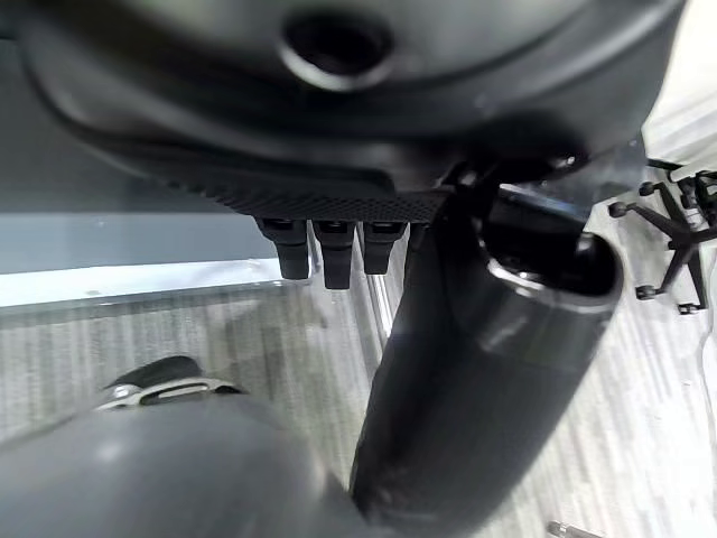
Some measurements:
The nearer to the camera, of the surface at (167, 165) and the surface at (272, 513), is the surface at (167, 165).
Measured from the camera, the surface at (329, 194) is 7.2 cm away.
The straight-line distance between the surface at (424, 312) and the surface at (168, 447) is 15.1 cm.
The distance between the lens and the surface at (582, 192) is 5.9 cm.
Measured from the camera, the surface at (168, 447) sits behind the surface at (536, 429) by 8.6 cm.
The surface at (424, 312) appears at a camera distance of 6.7 cm.
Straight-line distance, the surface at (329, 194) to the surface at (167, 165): 3.1 cm.
